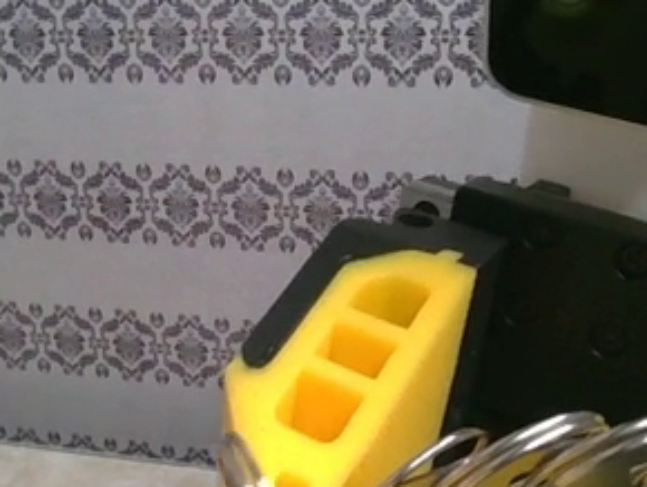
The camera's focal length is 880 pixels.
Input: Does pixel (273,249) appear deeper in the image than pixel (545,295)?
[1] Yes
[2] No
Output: 1
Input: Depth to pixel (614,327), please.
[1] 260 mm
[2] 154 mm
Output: 2
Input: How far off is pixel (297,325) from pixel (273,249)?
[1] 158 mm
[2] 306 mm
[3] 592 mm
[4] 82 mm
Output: 3
